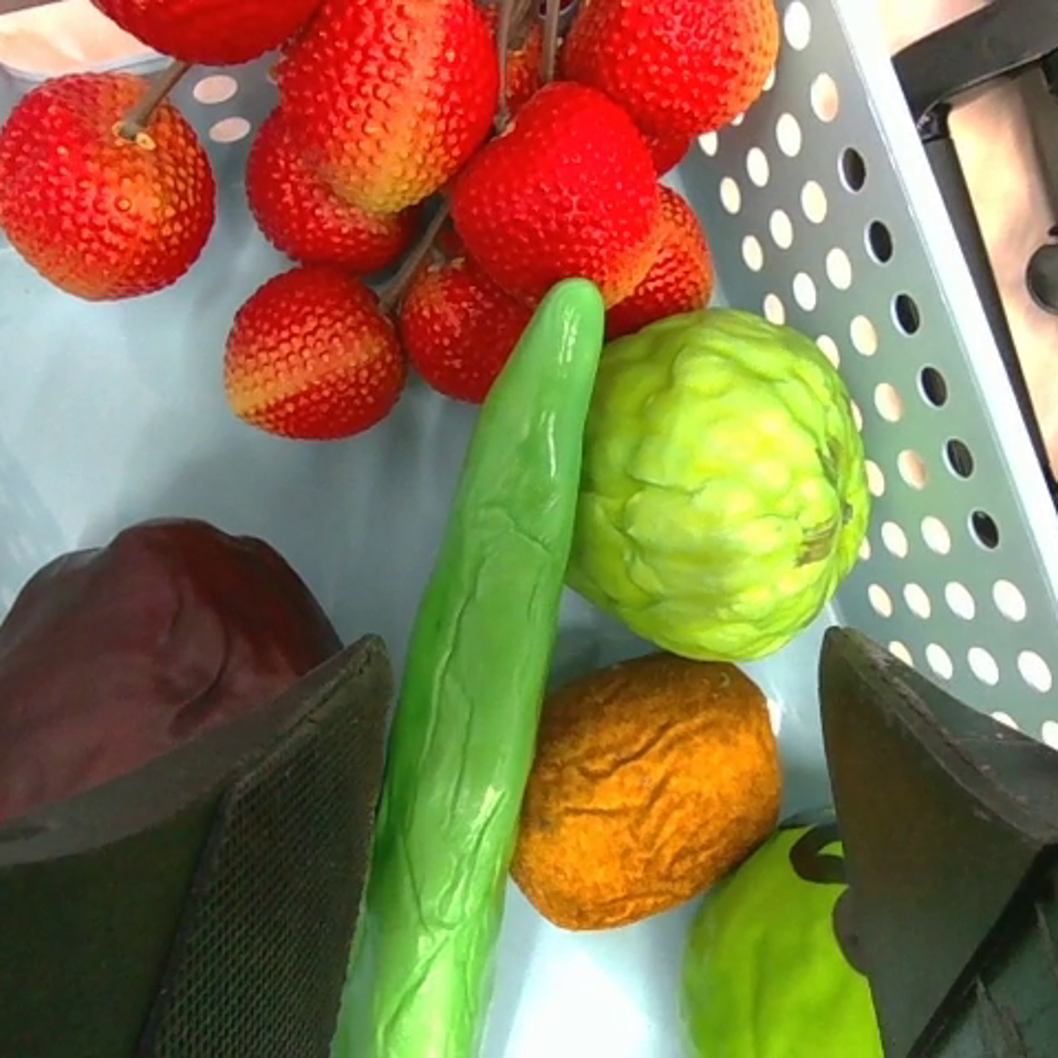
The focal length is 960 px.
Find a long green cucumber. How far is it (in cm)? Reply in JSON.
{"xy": [461, 739], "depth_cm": 17.2}
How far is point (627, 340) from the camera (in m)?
0.186
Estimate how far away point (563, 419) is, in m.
0.166
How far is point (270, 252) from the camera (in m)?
0.220
